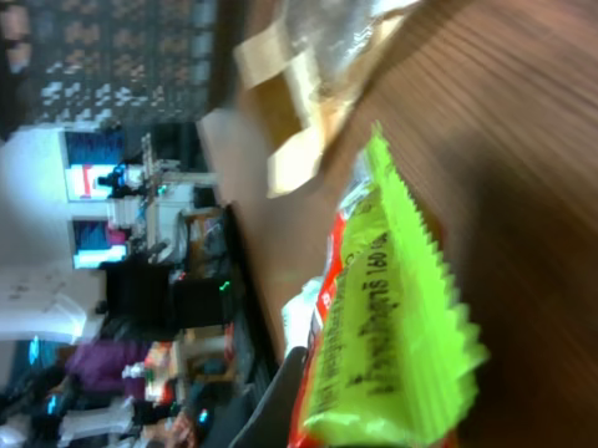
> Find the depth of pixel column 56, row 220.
339.5 centimetres
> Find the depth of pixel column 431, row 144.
19.5 centimetres
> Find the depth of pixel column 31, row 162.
324.0 centimetres
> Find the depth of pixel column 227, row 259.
50.8 centimetres
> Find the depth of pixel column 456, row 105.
17.9 centimetres
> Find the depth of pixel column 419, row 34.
20.2 centimetres
